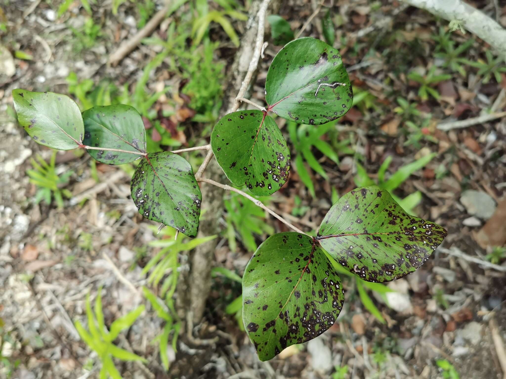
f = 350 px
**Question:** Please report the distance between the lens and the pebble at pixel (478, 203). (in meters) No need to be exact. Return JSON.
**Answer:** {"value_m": 0.36}

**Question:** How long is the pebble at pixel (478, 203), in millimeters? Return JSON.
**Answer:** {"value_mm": 37}

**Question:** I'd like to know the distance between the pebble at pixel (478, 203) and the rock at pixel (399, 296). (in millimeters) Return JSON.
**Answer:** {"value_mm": 124}

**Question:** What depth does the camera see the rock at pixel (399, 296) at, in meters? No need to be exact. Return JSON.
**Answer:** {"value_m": 0.34}

